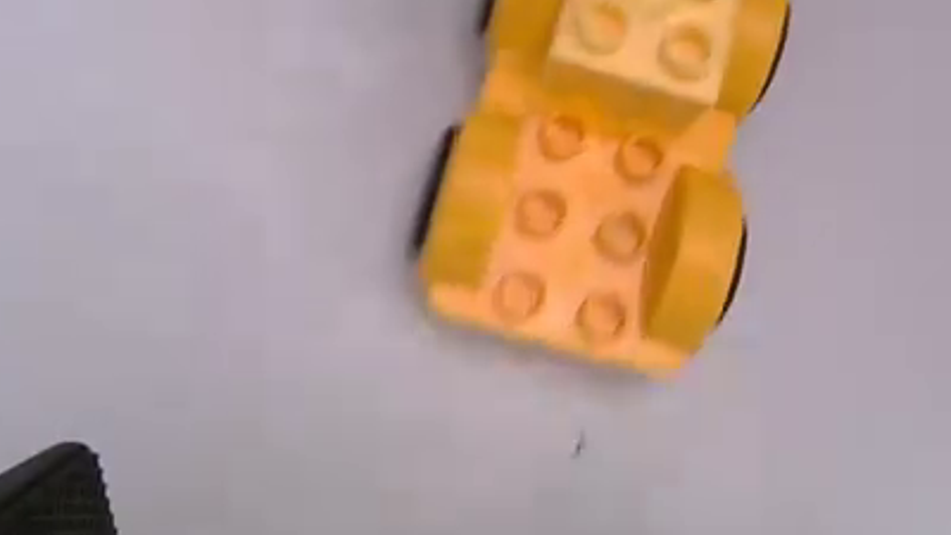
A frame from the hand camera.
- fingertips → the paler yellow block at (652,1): 9.4 cm
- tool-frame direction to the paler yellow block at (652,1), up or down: up
